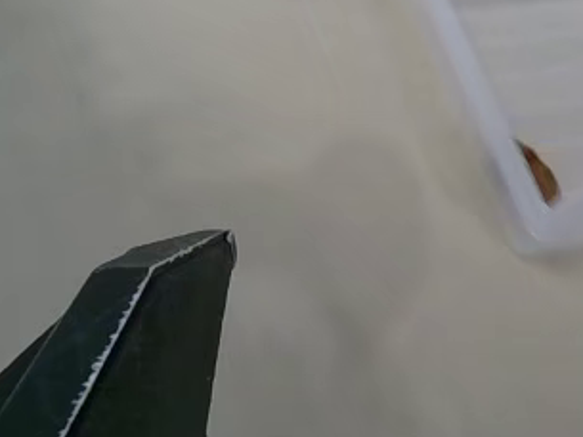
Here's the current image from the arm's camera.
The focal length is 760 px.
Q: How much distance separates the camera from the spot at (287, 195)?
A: Close to 188 mm.
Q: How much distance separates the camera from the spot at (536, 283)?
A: Close to 177 mm.
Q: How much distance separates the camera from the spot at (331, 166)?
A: Close to 194 mm.
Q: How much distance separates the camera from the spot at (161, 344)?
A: Close to 78 mm.
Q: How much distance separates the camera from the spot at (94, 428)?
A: Close to 65 mm.
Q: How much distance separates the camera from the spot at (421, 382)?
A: Close to 160 mm.
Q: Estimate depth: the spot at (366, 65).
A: Roughly 214 mm.
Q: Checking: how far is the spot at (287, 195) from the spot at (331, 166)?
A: I'd say 15 mm.
